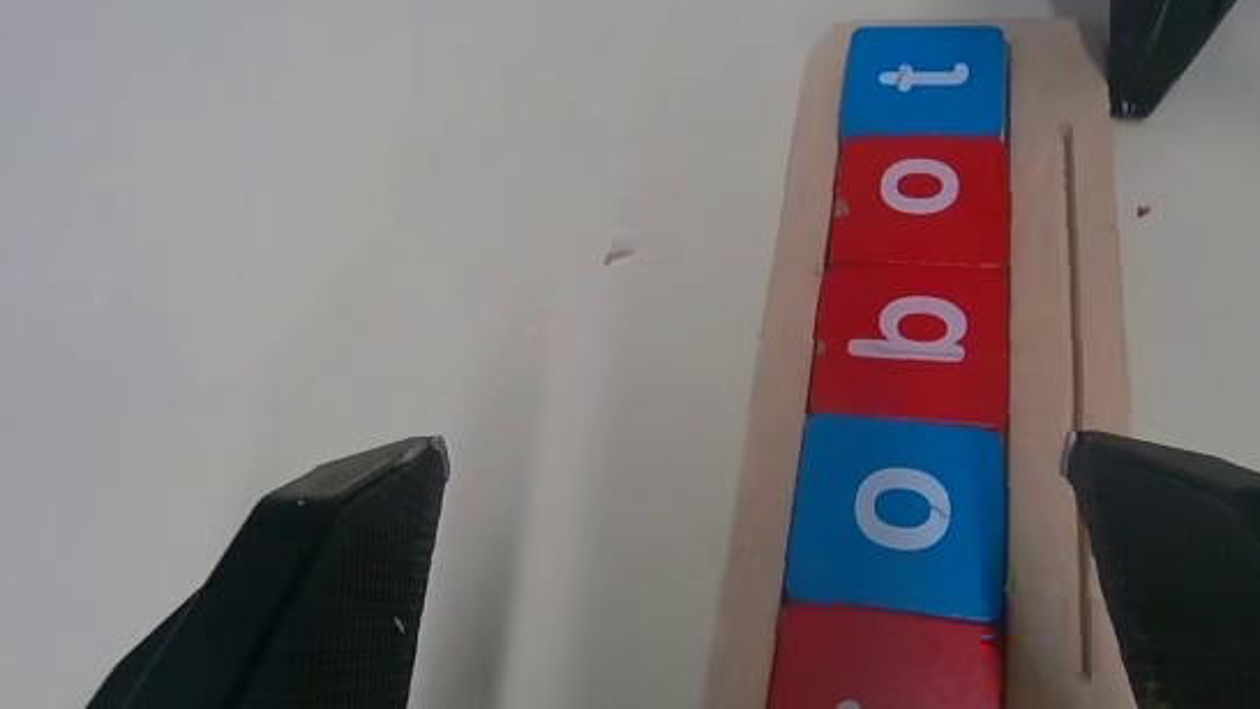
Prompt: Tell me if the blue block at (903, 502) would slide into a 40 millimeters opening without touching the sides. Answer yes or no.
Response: yes

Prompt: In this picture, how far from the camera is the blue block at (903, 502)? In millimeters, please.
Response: Close to 125 millimeters.

